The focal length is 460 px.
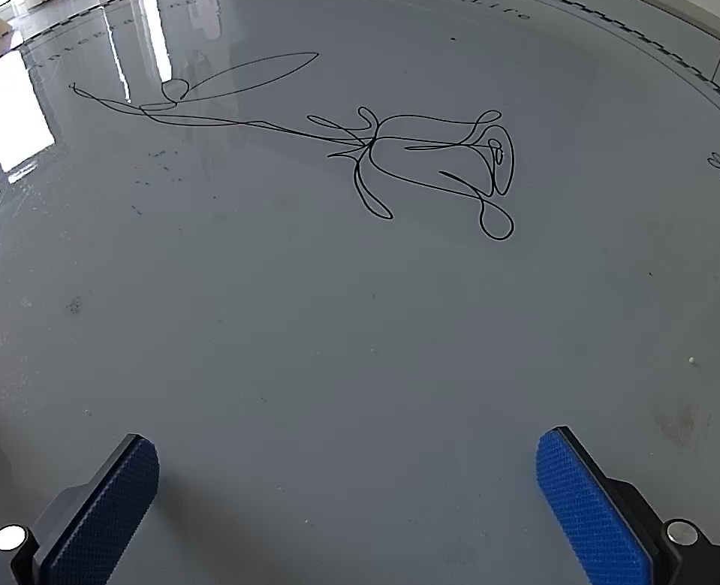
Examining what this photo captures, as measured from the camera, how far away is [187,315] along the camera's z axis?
13.5cm

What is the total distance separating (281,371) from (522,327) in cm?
7.2

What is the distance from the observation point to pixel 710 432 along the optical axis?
109 mm

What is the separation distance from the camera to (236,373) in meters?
0.123

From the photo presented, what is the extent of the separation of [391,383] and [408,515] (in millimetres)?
36

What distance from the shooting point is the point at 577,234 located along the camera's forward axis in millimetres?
158

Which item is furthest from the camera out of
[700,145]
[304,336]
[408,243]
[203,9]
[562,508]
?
[203,9]

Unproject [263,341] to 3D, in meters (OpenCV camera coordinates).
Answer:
(-0.027, 0.014, 0.130)

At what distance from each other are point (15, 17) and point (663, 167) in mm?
3700

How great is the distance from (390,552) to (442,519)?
1.5 centimetres

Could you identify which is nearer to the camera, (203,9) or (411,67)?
(411,67)

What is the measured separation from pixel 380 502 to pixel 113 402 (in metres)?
0.079

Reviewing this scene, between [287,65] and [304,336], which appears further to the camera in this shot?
[287,65]

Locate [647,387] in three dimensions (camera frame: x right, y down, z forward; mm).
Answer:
(88, 28, 119)

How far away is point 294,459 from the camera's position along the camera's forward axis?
0.357ft

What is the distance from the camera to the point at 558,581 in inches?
3.48

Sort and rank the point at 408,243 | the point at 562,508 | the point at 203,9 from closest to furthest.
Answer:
the point at 562,508, the point at 408,243, the point at 203,9

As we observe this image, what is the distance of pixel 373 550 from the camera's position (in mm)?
95

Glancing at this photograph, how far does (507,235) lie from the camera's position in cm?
15.6

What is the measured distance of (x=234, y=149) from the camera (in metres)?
0.188

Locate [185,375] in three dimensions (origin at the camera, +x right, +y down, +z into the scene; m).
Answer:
(-0.049, 0.023, 0.122)
